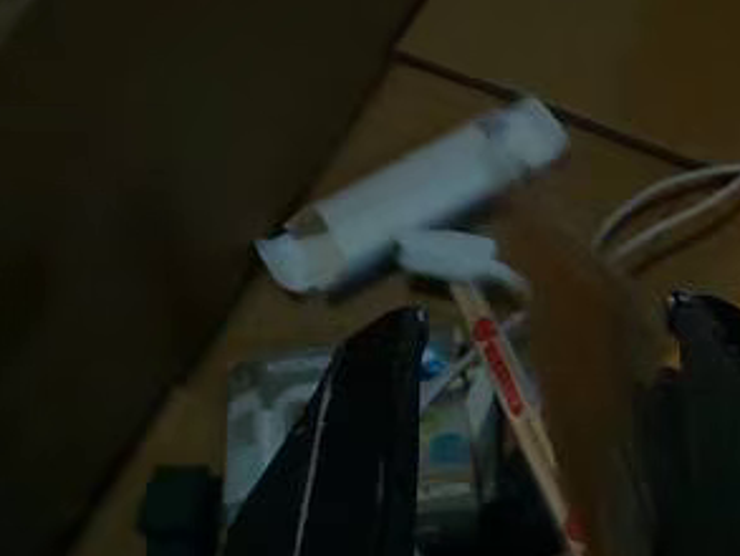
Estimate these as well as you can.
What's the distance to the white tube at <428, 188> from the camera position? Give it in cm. Around 37.9 centimeters
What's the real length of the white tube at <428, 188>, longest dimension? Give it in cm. Around 12.1 centimeters
